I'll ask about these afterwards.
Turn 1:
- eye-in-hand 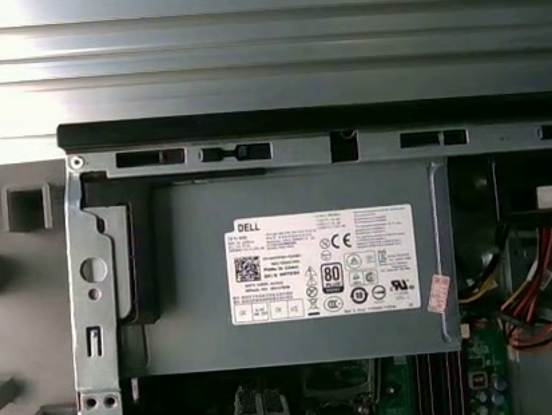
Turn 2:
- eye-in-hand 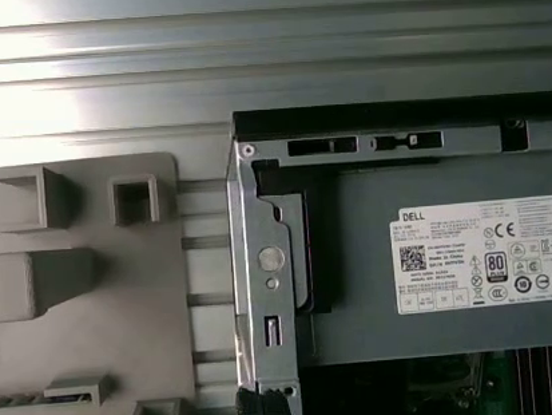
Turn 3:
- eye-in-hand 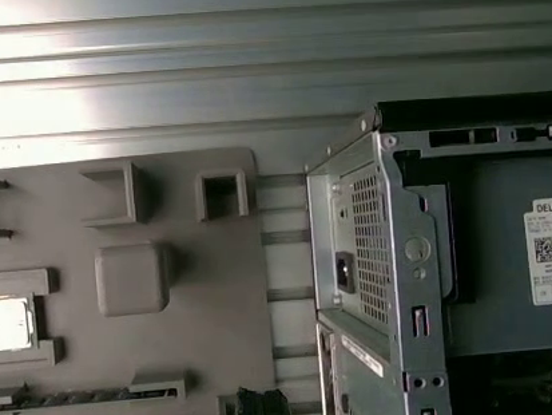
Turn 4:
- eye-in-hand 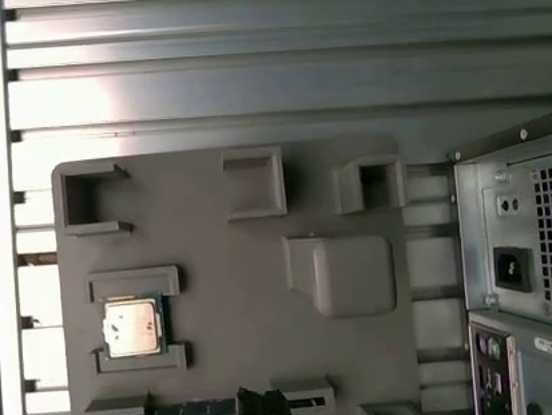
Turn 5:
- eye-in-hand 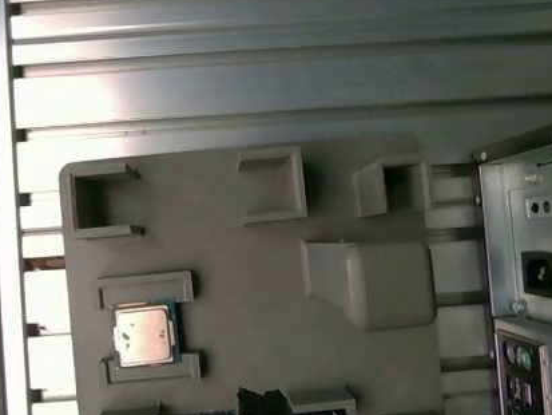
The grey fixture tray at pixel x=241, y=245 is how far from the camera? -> 31.5 cm
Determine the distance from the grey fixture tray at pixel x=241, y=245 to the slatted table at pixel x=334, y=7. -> 15.9 cm
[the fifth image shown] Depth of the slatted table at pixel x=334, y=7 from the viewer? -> 33.6 cm
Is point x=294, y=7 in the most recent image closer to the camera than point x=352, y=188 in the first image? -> no
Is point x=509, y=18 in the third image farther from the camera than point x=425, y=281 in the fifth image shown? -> yes
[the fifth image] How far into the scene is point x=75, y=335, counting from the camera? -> 30.3 cm
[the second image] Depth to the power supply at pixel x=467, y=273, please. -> 22.2 cm
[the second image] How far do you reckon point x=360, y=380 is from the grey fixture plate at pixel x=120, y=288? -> 17.0 cm
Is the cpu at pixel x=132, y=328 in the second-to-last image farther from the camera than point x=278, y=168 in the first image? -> yes
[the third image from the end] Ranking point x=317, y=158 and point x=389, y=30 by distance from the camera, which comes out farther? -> point x=389, y=30
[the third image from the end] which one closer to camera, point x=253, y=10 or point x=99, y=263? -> point x=99, y=263
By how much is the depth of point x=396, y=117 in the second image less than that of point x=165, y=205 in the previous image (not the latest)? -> 11.4 cm
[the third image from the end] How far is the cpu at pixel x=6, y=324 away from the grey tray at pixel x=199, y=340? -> 12.8 cm
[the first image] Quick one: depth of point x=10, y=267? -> 34.7 cm
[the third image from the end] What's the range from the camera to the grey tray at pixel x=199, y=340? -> 35.5 cm
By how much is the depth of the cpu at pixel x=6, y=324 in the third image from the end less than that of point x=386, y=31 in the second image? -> 5.6 cm
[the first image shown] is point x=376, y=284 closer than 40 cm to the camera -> yes
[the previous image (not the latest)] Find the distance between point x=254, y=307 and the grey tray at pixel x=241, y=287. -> 1.5 cm
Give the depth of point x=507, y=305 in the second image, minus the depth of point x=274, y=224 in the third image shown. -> -14.7 cm
